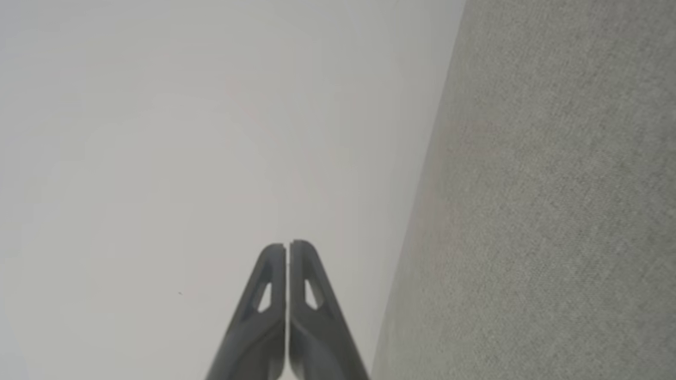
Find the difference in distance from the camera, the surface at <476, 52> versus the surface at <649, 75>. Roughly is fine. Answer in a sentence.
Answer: Relative to the camera, the surface at <476, 52> is deeper than the surface at <649, 75> by 0.15 m.
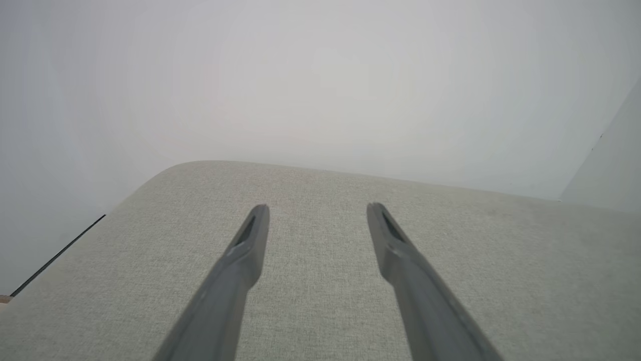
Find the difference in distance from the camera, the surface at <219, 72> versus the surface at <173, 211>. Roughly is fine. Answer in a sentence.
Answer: Relative to the camera, the surface at <219, 72> is deeper than the surface at <173, 211> by 0.22 m.
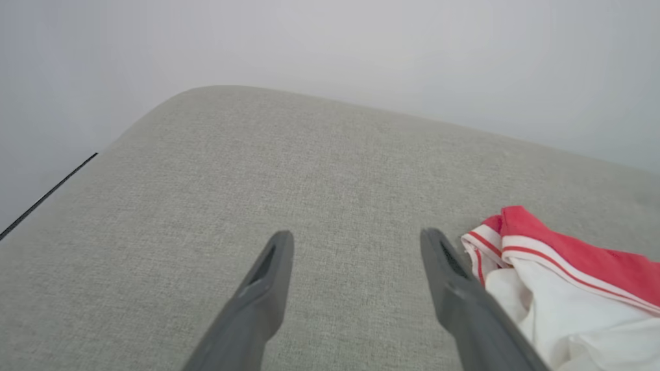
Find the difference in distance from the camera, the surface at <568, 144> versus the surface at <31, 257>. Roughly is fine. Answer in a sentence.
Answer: Relative to the camera, the surface at <568, 144> is deeper than the surface at <31, 257> by 0.34 m.
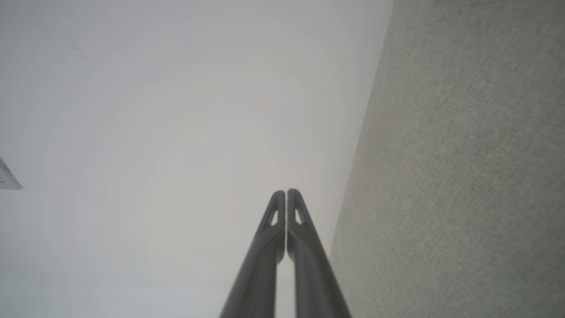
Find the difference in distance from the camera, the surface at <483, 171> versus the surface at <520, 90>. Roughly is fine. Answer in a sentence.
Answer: Relative to the camera, the surface at <483, 171> is deeper than the surface at <520, 90> by 0.02 m.
